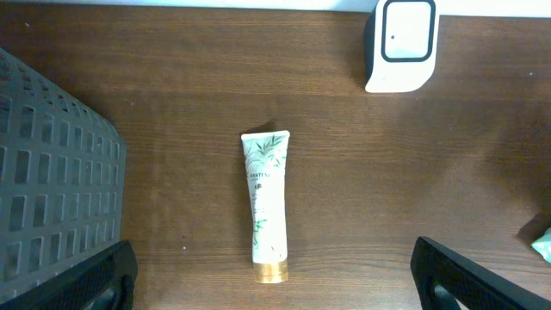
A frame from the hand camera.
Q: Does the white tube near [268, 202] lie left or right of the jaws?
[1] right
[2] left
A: 2
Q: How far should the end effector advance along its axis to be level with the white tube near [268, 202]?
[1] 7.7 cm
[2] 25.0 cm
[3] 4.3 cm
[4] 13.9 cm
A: 2
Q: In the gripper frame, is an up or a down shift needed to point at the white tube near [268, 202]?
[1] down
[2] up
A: 1
